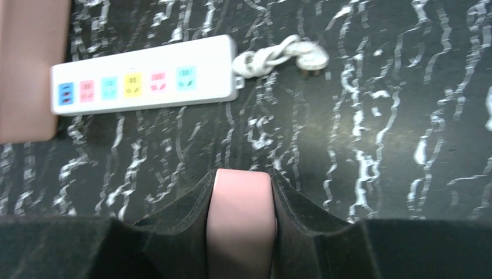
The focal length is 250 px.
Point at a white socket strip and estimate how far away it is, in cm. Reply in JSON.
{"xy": [178, 74], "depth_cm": 32.8}
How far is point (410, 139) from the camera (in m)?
0.28
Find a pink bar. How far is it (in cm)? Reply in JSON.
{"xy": [241, 223], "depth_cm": 9.9}
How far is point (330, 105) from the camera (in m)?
0.30
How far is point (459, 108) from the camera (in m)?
0.26
